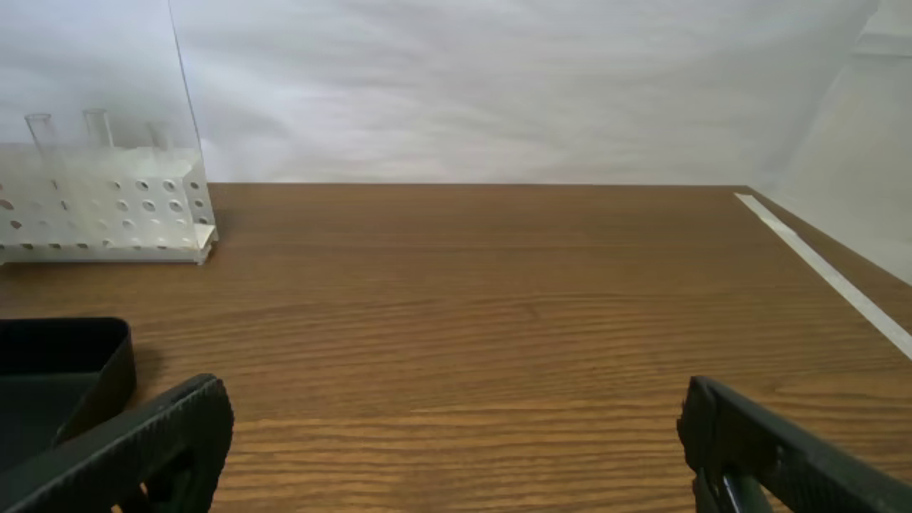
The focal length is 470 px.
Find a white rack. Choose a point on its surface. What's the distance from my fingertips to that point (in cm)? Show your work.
Where the fingertips would meet: pixel (458, 399), depth ~ 9.8 cm
White rack: pixel (100, 204), depth ~ 39.6 cm
Forward = object depth - fingertip depth = 39.6 - 9.8 = 29.8 cm
Right of the fingertips ~ -30.6 cm
Down from the fingertips ~ -7.8 cm
Total distance = sqrt(forward**2 + right**2 + down**2) = sqrt(29.8**2 + (-30.6)**2 + (-7.8)**2) = 43.4 cm
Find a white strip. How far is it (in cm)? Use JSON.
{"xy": [872, 307], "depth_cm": 45.5}
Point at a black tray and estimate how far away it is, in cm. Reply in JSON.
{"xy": [67, 369], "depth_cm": 30.9}
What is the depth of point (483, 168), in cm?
63.4
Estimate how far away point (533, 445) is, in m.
0.295
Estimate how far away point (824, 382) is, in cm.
36.1
